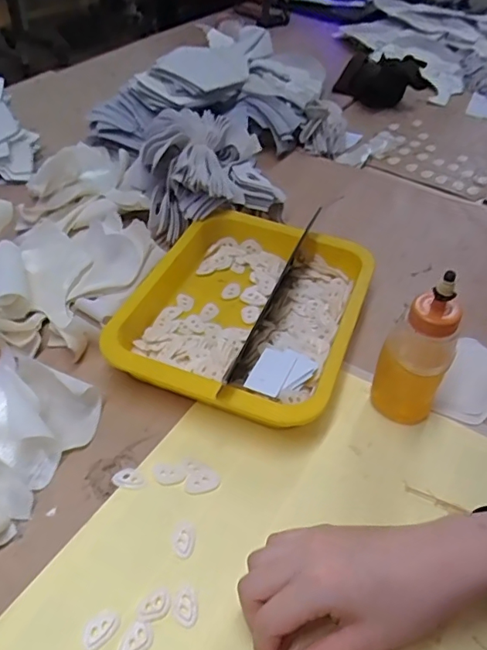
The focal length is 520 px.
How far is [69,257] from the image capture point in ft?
1.83

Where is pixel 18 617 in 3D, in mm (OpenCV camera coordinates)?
(-138, 180, 301)

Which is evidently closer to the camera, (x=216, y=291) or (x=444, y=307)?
(x=444, y=307)

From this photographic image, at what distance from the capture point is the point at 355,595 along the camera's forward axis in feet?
0.89

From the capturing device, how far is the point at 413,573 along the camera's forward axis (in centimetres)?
28.3

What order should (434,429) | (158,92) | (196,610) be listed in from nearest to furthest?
(196,610), (434,429), (158,92)

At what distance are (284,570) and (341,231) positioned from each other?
18.14 inches

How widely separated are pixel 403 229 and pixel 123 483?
456mm

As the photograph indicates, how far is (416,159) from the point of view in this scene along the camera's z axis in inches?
34.05

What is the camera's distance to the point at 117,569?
0.33m

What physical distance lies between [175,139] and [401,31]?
1022mm

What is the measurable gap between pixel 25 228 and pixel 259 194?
0.27 meters

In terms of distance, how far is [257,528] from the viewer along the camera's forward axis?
36.5cm

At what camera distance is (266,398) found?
399 millimetres

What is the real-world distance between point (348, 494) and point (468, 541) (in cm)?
10.5

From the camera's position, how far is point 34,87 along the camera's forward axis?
0.86m

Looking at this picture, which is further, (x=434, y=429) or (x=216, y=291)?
(x=216, y=291)

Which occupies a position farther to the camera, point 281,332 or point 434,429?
point 281,332

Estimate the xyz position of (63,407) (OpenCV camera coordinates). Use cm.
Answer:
(-14.8, 6.8, 41.8)

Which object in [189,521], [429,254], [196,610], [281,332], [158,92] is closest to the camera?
[196,610]

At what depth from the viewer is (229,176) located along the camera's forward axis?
0.60 m

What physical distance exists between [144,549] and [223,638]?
7.6cm

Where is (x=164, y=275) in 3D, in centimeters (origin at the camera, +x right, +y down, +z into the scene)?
(-7.9, -4.7, 51.7)
